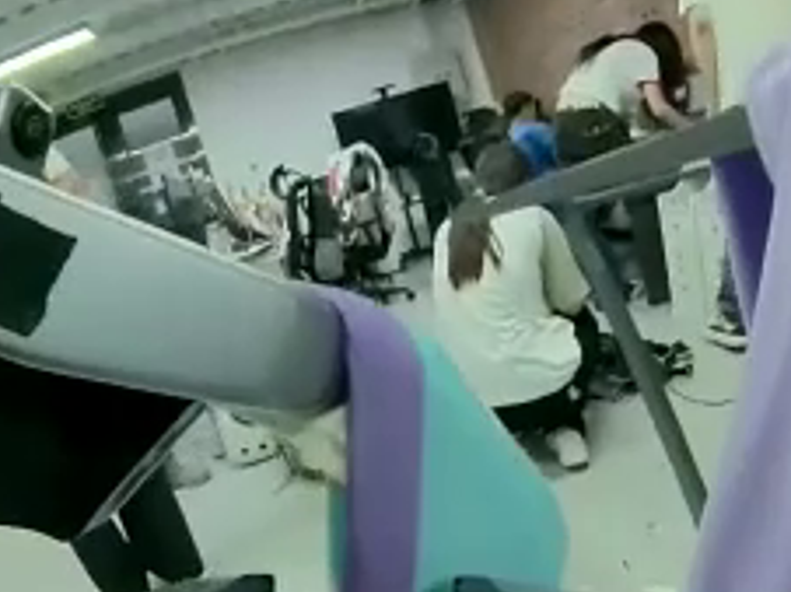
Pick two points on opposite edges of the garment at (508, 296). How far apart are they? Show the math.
Actual span ~ 48.7 cm
Edges: (494, 217), (528, 400)
Span in pixels = sqrt((528 - 494)**2 + (400 - 217)**2) = 186 px
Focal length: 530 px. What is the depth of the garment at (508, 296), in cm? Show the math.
Distance = focal length * actual span / span in pixels = 530 * 48.7 / 186 = 138.8 cm
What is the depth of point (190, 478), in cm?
200.3
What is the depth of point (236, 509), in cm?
172.0
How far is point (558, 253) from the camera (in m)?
1.385
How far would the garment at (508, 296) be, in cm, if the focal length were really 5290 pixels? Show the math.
Distance = focal length * actual span / span in pixels = 5290 * 48.7 / 186 = 1385.1 cm
